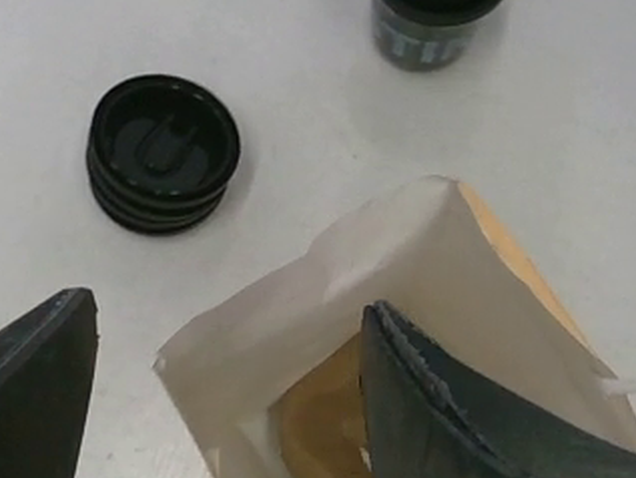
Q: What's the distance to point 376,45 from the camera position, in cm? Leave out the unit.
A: 55
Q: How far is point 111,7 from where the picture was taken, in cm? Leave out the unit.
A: 56
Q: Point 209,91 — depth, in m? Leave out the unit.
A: 0.49
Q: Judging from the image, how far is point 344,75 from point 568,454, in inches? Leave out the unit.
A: 19
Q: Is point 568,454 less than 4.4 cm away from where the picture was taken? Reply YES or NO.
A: NO
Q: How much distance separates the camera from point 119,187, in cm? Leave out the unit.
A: 45
